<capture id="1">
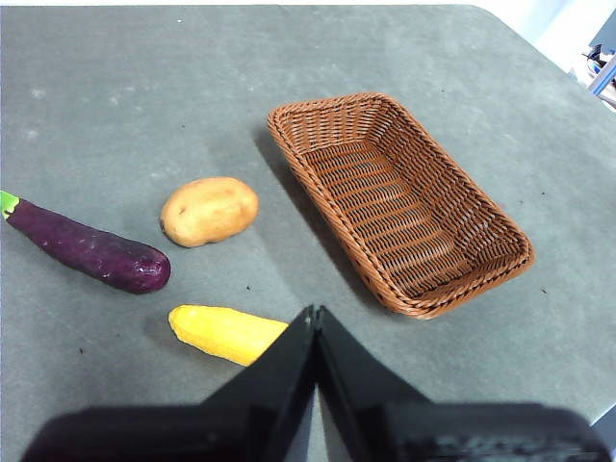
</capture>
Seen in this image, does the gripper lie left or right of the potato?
right

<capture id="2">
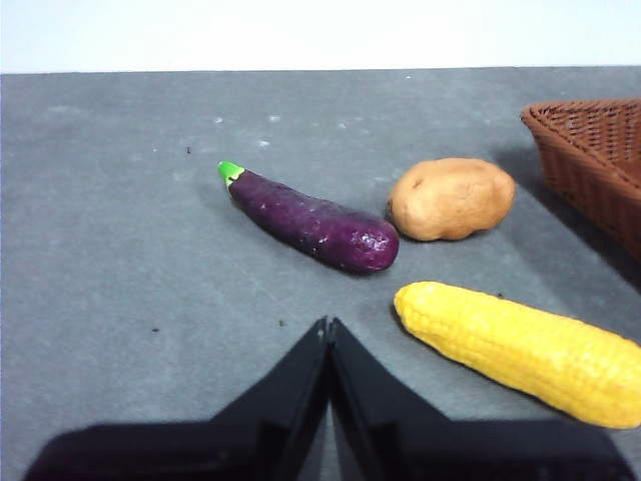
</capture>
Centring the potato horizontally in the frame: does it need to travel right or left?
left

